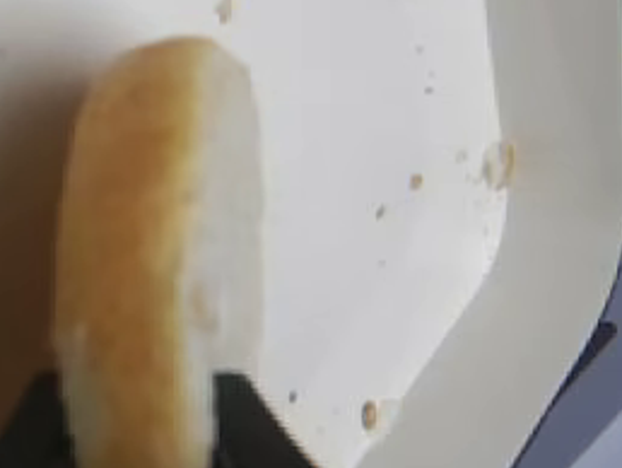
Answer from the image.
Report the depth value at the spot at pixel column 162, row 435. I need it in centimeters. 9.5 cm
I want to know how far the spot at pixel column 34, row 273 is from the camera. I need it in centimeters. 15.1 cm
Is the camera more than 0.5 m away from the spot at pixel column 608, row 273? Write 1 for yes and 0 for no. 0
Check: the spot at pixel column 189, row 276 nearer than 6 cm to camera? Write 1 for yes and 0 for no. 0
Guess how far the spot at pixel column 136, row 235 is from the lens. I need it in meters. 0.098 m
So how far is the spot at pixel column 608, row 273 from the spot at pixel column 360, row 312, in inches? 2.7 in
